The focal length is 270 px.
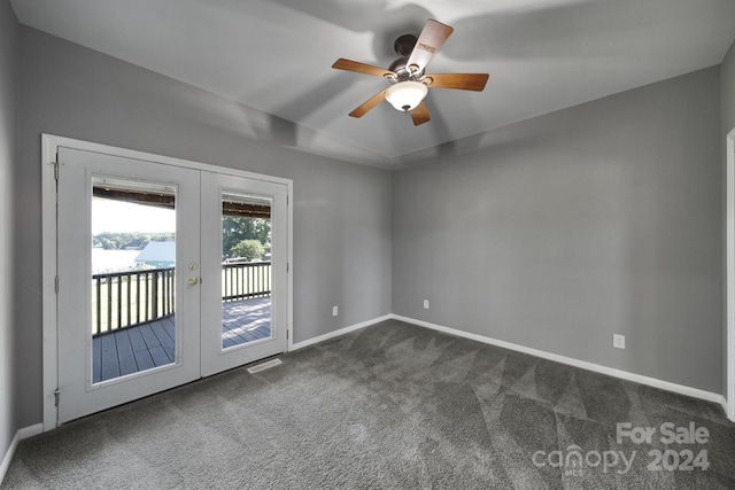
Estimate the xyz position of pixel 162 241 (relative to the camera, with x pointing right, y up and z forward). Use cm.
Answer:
(-177, 3, 236)

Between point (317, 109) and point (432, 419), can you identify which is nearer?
point (432, 419)

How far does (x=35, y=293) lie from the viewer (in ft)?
6.03

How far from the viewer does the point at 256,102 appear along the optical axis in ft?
9.09

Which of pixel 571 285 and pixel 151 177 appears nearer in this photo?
pixel 151 177

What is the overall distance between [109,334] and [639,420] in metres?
4.10

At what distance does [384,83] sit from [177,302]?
8.79 ft

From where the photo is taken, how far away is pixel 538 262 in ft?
10.3

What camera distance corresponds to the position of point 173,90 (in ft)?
7.82

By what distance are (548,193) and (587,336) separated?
1.55 m

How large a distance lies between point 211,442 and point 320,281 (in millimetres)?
2039

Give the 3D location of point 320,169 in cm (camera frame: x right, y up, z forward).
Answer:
(-61, 99, 359)

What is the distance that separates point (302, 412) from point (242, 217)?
194 centimetres

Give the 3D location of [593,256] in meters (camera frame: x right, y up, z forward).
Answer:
(2.28, -0.12, 2.78)

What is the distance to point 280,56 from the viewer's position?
211cm

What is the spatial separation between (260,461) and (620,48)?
3747 millimetres

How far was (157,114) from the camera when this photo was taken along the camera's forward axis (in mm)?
2314

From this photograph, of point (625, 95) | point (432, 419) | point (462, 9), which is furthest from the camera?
point (625, 95)

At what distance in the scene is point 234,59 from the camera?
7.01 ft

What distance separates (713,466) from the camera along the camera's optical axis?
162 centimetres

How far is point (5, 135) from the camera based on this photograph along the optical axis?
1.58 m

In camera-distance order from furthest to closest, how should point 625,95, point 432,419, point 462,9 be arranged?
point 625,95, point 432,419, point 462,9

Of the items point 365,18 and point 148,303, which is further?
point 148,303
